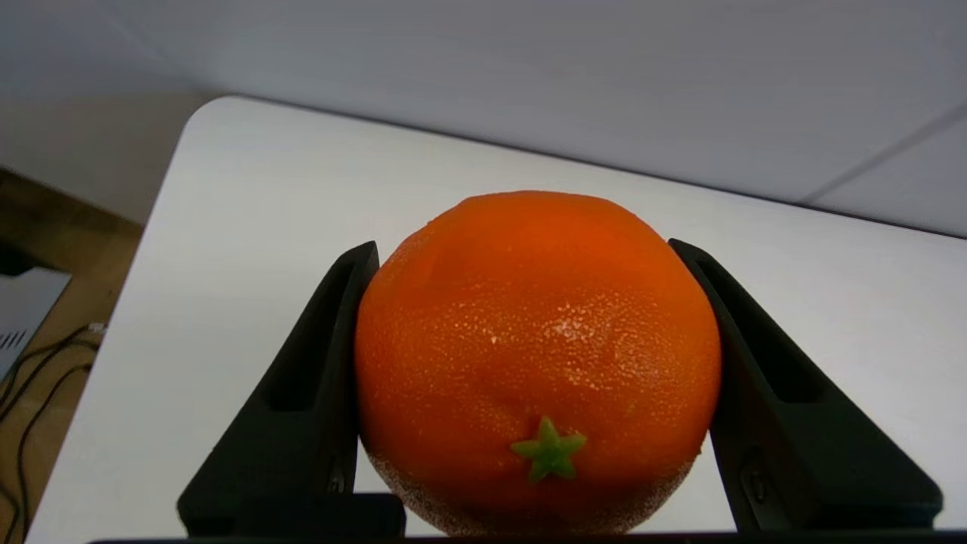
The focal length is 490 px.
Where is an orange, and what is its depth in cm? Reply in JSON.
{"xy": [539, 356], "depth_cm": 7.0}
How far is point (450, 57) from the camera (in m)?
0.235
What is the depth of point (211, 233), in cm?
30.1
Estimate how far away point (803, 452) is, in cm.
6.8
